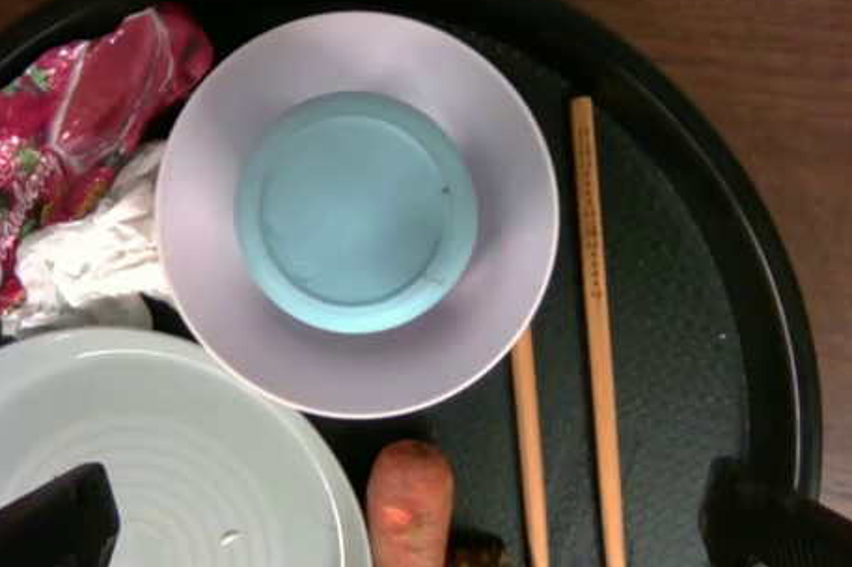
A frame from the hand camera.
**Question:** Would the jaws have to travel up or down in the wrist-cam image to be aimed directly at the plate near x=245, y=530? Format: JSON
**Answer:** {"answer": "down"}

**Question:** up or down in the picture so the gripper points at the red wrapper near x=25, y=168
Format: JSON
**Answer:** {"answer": "up"}

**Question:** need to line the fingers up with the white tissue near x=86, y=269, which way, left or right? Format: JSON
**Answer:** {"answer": "left"}

